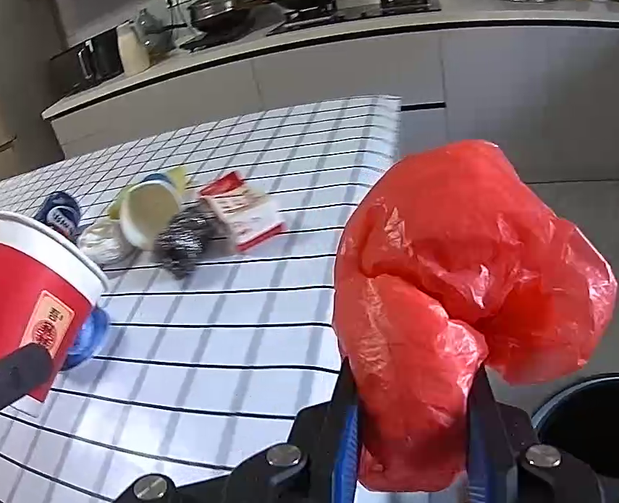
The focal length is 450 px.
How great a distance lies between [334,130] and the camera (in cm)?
58.7

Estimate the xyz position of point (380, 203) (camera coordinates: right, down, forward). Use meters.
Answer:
(0.021, -0.014, 0.131)

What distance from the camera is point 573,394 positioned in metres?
0.390

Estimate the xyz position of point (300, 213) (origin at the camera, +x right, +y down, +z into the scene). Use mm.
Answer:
(-9, -38, 438)

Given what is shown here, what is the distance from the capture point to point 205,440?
26.0cm

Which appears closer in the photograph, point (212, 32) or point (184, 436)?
point (184, 436)

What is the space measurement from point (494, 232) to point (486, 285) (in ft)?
0.047

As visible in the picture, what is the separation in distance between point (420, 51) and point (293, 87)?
1.751ft

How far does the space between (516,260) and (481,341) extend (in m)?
0.024

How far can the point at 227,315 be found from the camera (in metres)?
0.346

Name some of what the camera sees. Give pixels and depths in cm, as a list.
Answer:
- crumpled red plastic bag [462,293]: 10.8 cm
- red-white carton [245,205]: 41.4 cm
- dark wrapper [184,235]: 39.8 cm
- checked table [231,335]: 32.8 cm

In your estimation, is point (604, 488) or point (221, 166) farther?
point (221, 166)

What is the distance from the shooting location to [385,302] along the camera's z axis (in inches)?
4.31

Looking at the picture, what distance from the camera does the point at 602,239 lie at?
1414 millimetres

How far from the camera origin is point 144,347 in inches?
13.53

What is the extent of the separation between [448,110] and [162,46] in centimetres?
150.8

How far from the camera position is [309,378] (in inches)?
10.91

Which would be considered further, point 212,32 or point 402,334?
point 212,32
